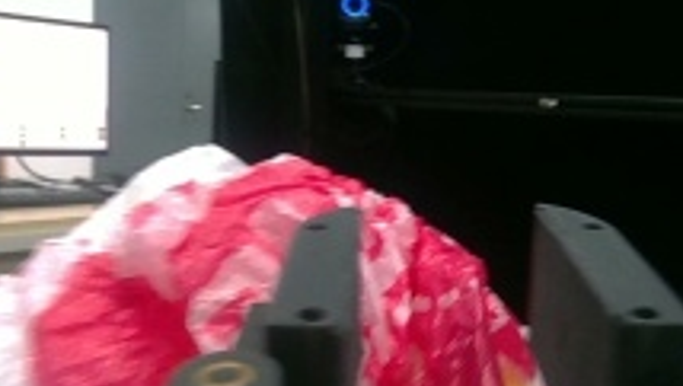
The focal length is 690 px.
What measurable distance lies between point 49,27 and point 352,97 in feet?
2.670

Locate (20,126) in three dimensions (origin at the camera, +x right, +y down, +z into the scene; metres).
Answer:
(-0.798, -0.166, 1.772)

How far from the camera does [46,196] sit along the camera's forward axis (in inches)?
67.67

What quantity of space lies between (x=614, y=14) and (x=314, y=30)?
64.1cm

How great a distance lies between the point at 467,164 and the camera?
56.56 inches

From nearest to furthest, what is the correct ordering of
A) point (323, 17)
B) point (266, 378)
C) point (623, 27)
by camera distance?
point (266, 378), point (623, 27), point (323, 17)

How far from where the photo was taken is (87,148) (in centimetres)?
188.6

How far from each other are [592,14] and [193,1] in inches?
168.20

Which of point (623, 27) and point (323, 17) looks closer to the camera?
point (623, 27)

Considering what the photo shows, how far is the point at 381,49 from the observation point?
5.200 ft

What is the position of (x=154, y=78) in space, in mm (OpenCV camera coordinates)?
(-1297, -800, 4946)

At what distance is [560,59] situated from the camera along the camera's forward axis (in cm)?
128.0

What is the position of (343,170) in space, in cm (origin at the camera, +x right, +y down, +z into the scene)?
(0.6, -5.1, 162.4)

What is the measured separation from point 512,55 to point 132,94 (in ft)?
12.918

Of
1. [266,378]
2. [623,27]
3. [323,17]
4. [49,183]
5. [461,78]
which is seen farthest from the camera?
[49,183]

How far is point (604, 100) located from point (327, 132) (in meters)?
0.632

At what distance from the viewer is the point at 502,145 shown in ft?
4.492

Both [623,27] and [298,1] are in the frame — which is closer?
[623,27]

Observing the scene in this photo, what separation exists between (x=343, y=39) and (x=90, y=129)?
2.479 feet

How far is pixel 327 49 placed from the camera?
1571mm

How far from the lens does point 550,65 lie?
50.98 inches

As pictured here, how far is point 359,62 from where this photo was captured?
1595 mm
